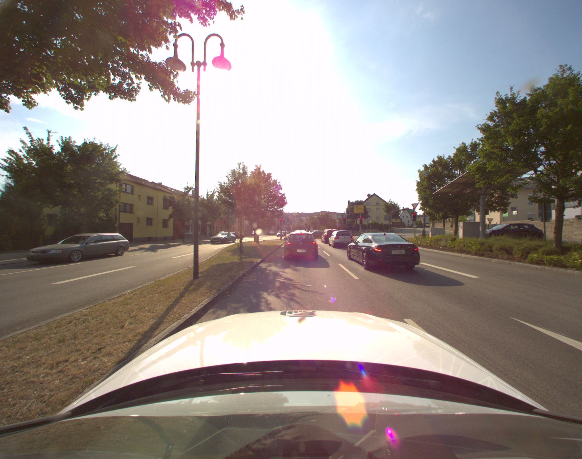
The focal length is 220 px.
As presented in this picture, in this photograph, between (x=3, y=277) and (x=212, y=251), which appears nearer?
(x=3, y=277)

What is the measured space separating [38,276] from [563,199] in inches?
816

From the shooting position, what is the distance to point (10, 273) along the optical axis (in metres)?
8.13

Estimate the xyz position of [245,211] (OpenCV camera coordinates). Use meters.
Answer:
(-2.87, -0.95, 12.55)

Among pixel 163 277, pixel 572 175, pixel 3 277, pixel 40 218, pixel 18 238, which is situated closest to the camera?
pixel 163 277

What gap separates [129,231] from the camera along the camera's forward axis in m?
25.4

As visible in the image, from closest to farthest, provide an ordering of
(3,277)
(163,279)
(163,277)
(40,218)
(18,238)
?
(163,279) → (163,277) → (3,277) → (18,238) → (40,218)

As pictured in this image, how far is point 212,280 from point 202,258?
6665 mm

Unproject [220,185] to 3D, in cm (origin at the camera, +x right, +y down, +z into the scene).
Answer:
(-402, -227, 1177)

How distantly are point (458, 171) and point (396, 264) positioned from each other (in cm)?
1673

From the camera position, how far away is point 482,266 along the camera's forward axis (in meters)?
8.54

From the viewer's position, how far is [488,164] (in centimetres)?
980

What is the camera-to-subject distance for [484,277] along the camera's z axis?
21.7ft

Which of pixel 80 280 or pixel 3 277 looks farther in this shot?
pixel 3 277

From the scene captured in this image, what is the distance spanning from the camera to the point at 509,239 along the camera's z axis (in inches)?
466

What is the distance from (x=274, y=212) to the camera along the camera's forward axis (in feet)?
72.5

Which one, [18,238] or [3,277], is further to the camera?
[18,238]

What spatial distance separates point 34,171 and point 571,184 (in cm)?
2648

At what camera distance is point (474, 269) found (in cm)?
783

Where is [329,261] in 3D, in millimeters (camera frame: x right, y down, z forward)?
(1606, 1577, 10297)

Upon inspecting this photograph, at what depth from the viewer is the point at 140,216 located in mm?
26829

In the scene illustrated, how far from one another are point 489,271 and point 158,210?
114 ft

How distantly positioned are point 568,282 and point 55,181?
23.6 m
